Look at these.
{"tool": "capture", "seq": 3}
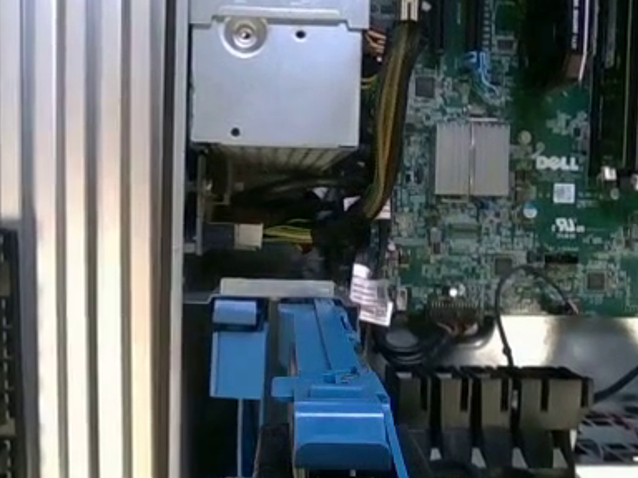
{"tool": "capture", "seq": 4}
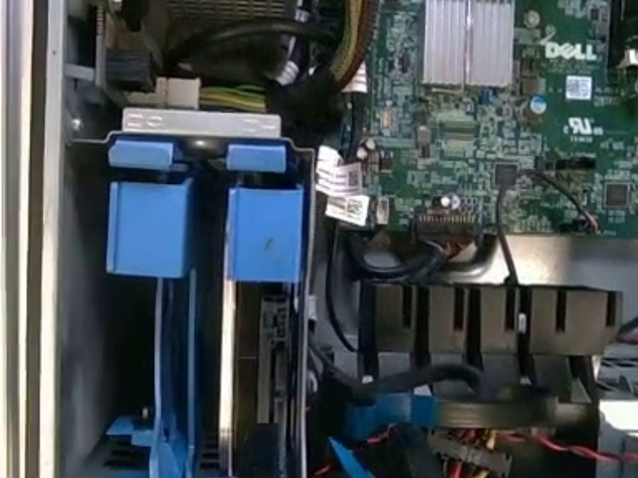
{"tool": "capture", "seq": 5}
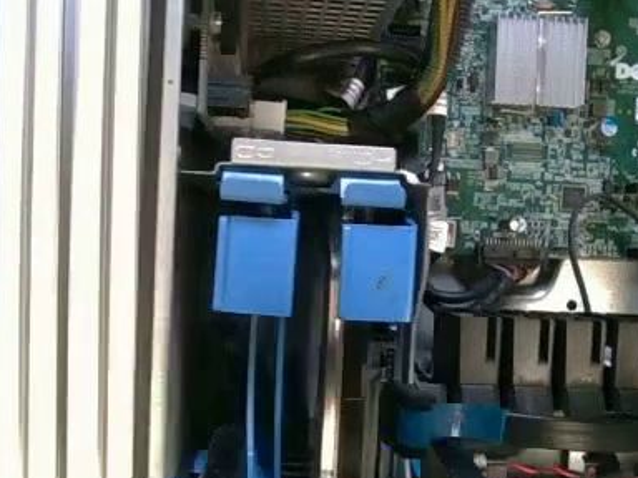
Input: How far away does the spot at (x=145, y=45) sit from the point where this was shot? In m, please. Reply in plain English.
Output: Relative to the camera, the spot at (x=145, y=45) sits at a depth of 0.328 m.
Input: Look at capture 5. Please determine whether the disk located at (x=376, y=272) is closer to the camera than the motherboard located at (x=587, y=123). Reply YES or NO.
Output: YES.
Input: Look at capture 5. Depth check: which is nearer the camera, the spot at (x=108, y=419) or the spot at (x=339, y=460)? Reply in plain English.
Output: For the spot at (x=108, y=419) versus the spot at (x=339, y=460), closer to the camera is the spot at (x=339, y=460).
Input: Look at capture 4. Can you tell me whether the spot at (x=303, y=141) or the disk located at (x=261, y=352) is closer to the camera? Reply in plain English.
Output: Measured from the camera, the closer of the spot at (x=303, y=141) and the disk located at (x=261, y=352) is the disk located at (x=261, y=352).
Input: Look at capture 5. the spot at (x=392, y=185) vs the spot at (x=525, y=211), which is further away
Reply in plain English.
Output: Between the spot at (x=392, y=185) and the spot at (x=525, y=211), the greater distance from the camera belongs to the spot at (x=525, y=211).
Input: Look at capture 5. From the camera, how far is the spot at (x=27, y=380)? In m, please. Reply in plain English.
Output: By my estimate, the spot at (x=27, y=380) is 0.327 m from the camera.
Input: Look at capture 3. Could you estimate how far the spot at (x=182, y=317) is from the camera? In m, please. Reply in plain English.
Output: Along the camera's viewing axis, the spot at (x=182, y=317) is 0.238 m out.
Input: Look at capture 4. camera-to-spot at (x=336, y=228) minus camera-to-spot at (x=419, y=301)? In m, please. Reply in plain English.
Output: Behind the spot at (x=419, y=301), at a greater camera distance, sits the spot at (x=336, y=228), by 0.066 m.
